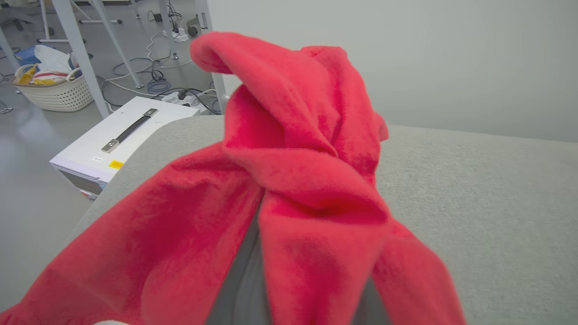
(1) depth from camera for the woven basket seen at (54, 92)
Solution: about 87.3 cm
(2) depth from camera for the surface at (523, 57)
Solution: about 44.3 cm
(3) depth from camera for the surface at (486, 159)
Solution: about 31.9 cm
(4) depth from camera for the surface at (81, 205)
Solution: about 65.8 cm
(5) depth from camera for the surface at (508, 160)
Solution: about 31.9 cm
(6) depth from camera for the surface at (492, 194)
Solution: about 27.1 cm
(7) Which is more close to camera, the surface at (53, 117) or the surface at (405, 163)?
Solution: the surface at (405, 163)
